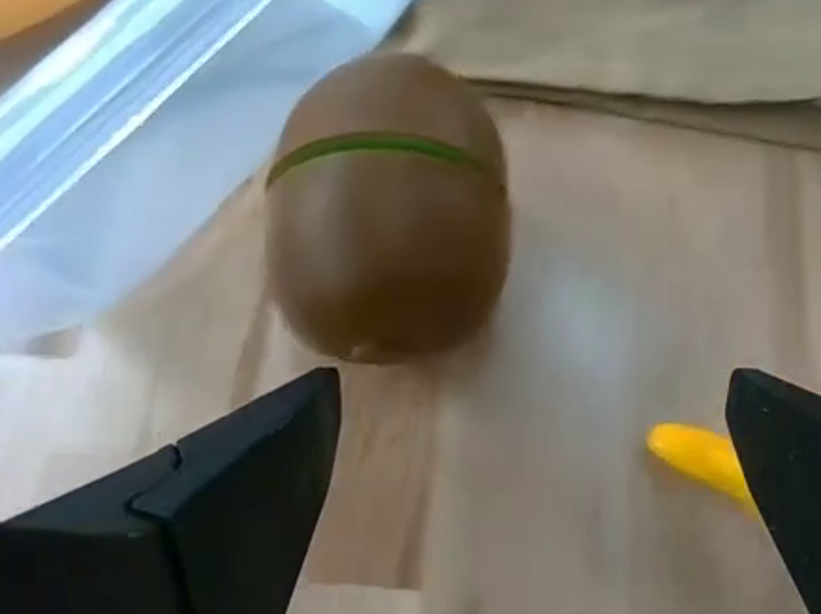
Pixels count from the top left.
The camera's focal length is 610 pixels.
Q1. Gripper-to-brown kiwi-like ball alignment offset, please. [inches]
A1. left by 1.1 inches, up by 1.5 inches

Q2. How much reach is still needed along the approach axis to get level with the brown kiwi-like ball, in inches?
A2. 0.2 inches

